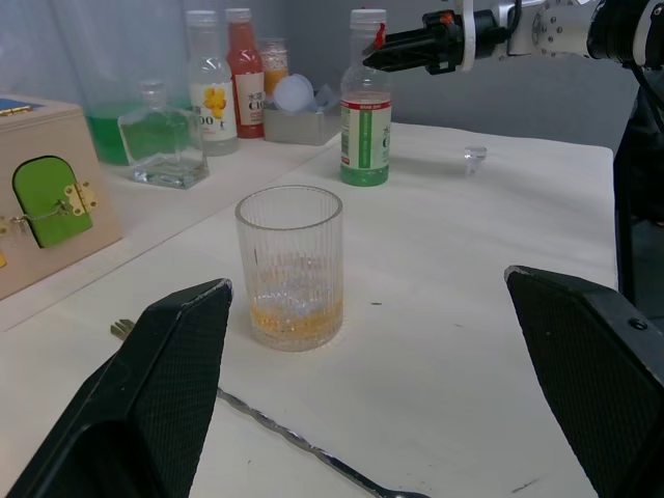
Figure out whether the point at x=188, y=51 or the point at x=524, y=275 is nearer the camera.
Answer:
The point at x=524, y=275
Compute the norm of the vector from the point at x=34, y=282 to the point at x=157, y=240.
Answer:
0.108 m
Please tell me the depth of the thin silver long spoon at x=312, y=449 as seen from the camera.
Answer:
0.215 m
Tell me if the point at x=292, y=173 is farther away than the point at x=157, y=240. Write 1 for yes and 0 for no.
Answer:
1
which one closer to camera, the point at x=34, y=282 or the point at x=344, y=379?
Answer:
The point at x=344, y=379
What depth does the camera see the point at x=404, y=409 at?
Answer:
0.235 m
